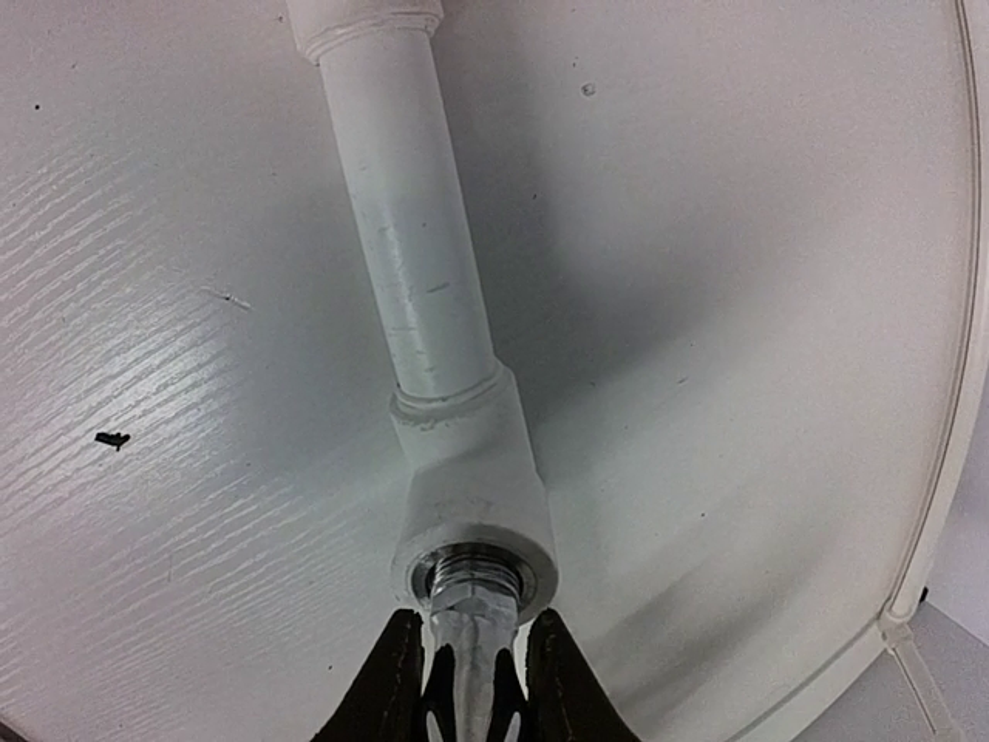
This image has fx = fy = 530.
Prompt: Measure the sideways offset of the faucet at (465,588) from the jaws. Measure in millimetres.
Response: Left: 4 mm

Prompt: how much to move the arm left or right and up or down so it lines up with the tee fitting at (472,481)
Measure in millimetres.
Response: Left: 3 mm, up: 10 mm

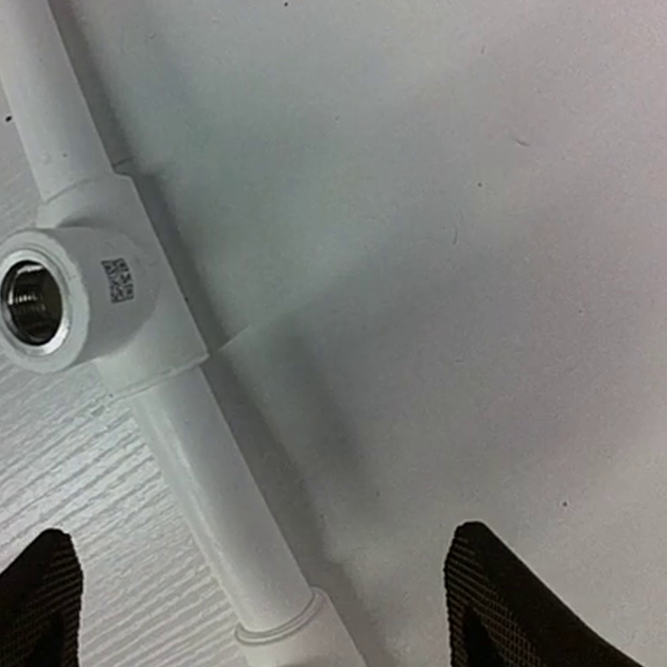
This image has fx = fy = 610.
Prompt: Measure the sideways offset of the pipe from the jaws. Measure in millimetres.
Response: Left: 19 mm

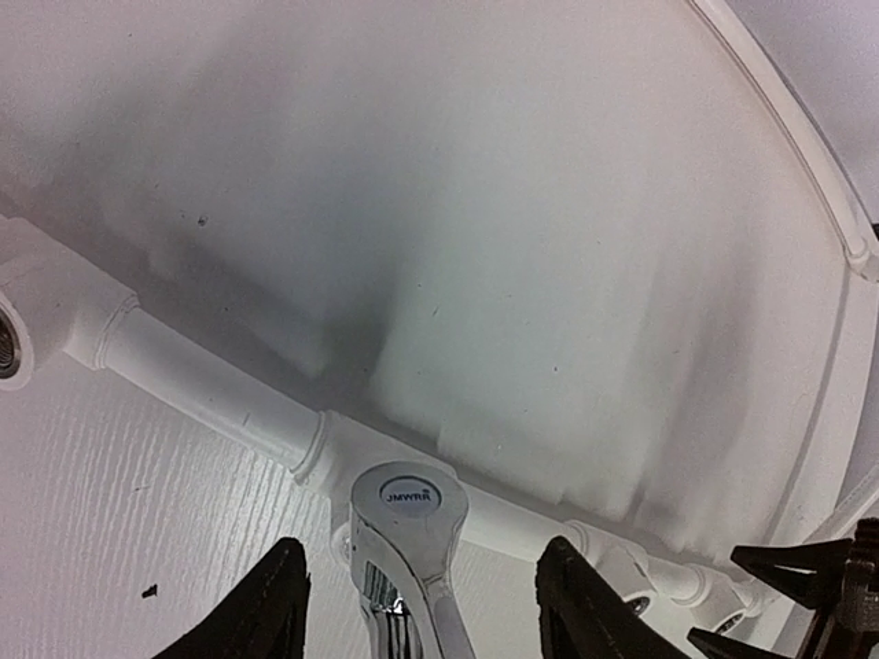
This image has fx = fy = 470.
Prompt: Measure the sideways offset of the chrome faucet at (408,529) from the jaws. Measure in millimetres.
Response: Left: 5 mm

